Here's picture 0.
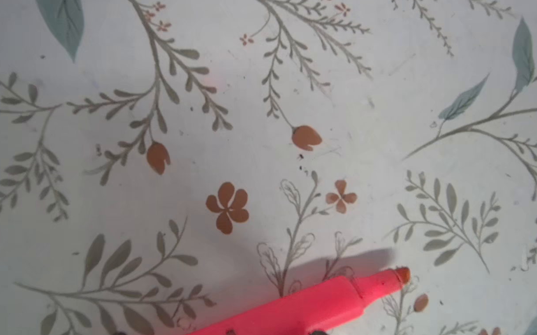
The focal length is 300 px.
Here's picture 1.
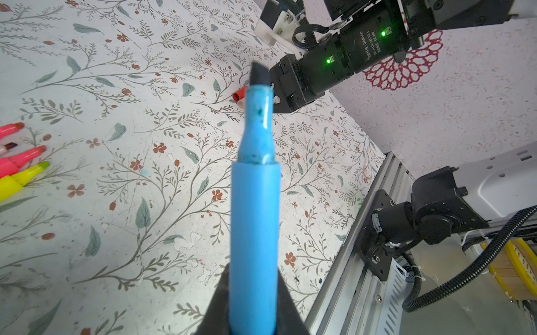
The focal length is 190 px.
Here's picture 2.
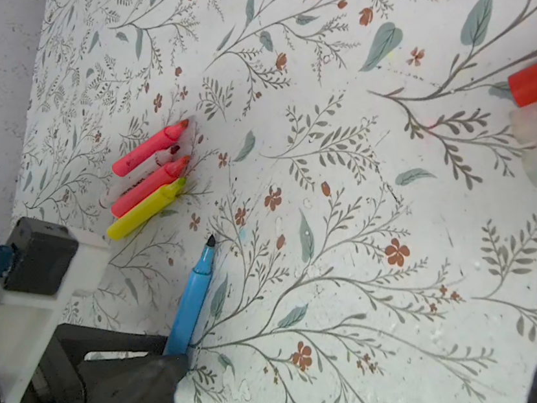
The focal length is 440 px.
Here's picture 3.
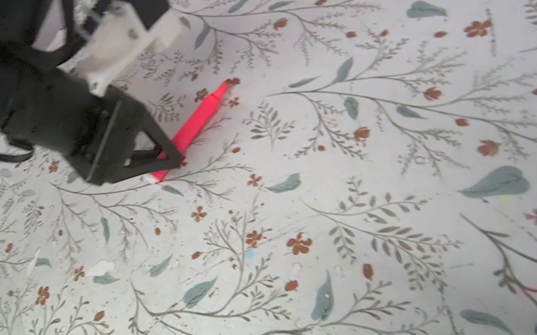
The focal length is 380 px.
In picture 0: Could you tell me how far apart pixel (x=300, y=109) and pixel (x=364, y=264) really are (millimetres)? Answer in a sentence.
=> The real-world distance between pixel (x=300, y=109) and pixel (x=364, y=264) is approximately 64 mm.
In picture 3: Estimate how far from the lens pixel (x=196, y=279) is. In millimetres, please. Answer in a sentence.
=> Pixel (x=196, y=279) has a depth from the camera of 289 mm.
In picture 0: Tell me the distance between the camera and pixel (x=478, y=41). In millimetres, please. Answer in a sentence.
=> The camera sees pixel (x=478, y=41) at a depth of 143 mm.
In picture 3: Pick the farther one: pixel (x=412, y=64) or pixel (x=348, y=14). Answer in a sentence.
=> Looking at pixel (x=412, y=64) and pixel (x=348, y=14), the one further back is pixel (x=348, y=14).
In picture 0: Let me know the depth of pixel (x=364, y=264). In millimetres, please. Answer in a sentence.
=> The estimated depth of pixel (x=364, y=264) from the camera is 126 mm.
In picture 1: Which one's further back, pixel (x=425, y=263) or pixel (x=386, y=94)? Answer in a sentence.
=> Checking pixel (x=425, y=263) against pixel (x=386, y=94), the farther from the camera turns out to be pixel (x=386, y=94).
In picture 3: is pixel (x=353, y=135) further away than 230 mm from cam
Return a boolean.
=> True
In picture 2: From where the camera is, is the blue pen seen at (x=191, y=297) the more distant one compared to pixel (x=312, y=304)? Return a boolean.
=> True
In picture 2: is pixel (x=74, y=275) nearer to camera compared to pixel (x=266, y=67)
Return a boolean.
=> True
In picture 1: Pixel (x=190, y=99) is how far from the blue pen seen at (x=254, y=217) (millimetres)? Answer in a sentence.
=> The distance from the blue pen seen at (x=254, y=217) to pixel (x=190, y=99) is 302 mm.
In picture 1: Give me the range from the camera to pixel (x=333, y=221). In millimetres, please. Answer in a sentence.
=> In camera coordinates, pixel (x=333, y=221) has a depth of 338 mm.
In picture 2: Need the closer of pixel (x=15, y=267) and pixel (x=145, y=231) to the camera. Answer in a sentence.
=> When pixel (x=15, y=267) and pixel (x=145, y=231) are compared by distance to the camera, the closer is pixel (x=15, y=267).
